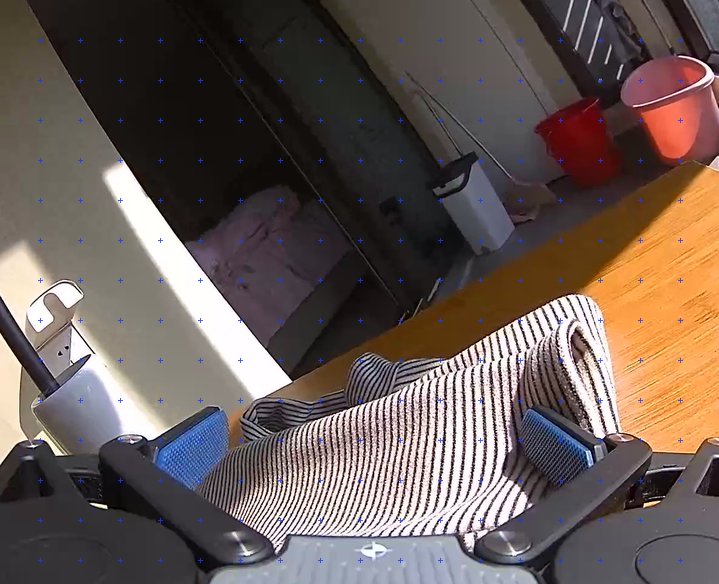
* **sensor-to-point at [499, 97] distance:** 1.91 m
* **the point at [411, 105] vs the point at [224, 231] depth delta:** 0.29 m
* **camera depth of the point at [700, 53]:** 1.36 m
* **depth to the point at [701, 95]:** 1.11 m
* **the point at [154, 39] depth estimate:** 1.45 m
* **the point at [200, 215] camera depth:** 1.73 m
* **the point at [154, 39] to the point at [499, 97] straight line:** 1.54 m
